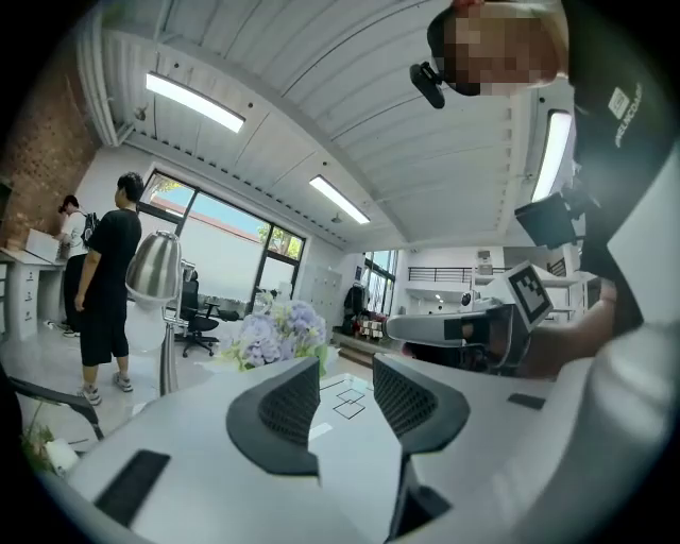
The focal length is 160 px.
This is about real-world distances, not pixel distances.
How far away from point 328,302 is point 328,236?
1715 mm

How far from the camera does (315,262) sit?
3918mm

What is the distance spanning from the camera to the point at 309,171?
2111 mm

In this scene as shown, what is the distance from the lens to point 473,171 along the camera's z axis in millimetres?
1435

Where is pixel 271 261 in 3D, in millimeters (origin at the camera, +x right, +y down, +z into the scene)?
(-1563, -279, 3374)

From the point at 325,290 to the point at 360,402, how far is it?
10.329ft

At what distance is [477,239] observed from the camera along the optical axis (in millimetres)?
2462

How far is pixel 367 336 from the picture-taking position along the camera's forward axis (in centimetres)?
408.7

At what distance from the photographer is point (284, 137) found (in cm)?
153.8

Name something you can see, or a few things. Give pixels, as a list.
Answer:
- flowers (275, 329)

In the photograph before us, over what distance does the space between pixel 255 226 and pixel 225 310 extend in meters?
1.804

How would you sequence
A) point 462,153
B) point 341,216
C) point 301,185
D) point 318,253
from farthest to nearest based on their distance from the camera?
point 318,253 > point 341,216 > point 301,185 > point 462,153

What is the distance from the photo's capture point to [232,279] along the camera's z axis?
2752 mm

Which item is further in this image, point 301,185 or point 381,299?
point 381,299

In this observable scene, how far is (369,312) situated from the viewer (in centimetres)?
480.0

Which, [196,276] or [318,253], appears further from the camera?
[318,253]

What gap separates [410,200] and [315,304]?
2715 mm

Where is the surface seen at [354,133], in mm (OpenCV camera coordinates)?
(134, -1541, 1409)
